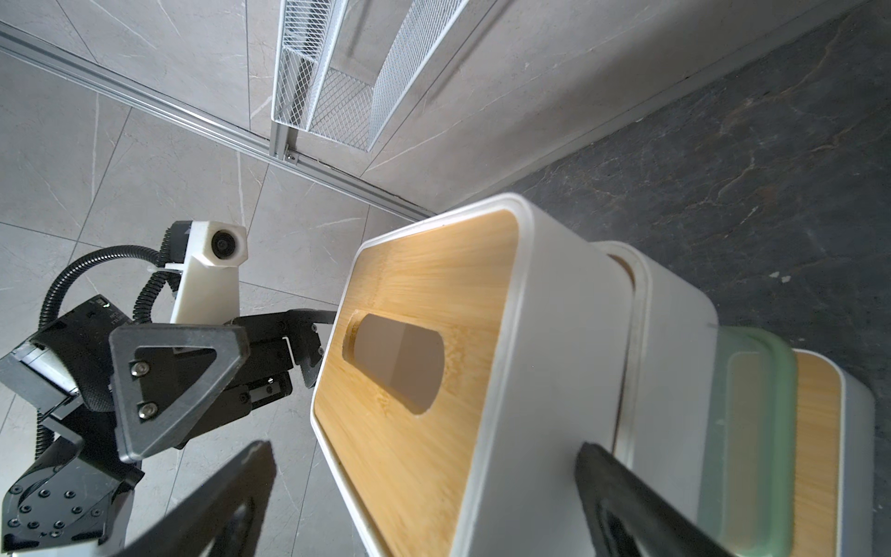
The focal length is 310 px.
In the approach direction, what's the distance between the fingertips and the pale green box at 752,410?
6.6 cm
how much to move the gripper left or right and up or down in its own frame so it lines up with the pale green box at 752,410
18.1 cm right and 5.2 cm down
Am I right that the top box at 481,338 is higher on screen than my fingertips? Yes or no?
yes
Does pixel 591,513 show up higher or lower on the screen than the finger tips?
lower
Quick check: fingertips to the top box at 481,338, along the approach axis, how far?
1.4 cm
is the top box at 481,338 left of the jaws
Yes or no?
no
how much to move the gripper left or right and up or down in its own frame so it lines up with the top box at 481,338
1.5 cm right and 3.1 cm up
